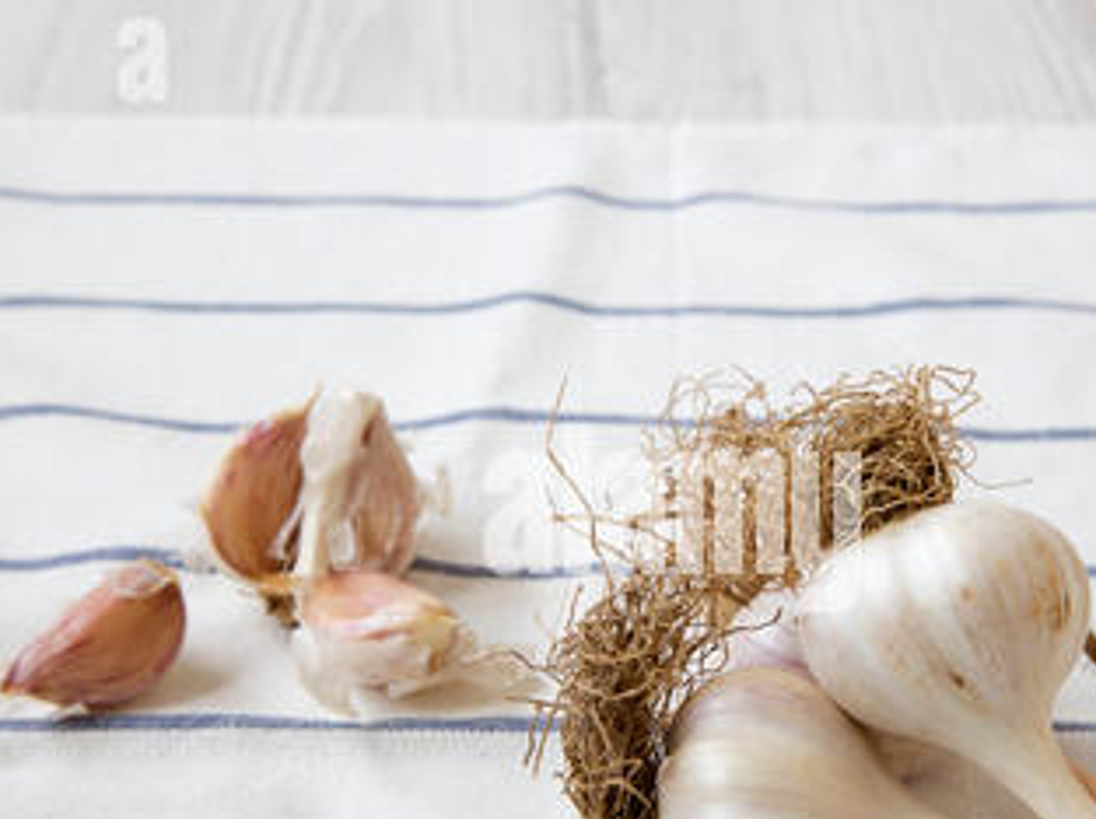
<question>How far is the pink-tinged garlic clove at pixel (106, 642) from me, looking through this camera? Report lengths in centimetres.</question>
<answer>around 44.3 centimeters</answer>
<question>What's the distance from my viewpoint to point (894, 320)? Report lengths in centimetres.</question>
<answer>around 56.0 centimeters</answer>
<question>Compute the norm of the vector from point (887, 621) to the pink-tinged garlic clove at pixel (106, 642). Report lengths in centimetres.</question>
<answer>around 15.6 centimeters</answer>
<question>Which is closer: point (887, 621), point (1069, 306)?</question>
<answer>point (887, 621)</answer>
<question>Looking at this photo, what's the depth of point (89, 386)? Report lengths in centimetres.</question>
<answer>around 53.1 centimeters</answer>
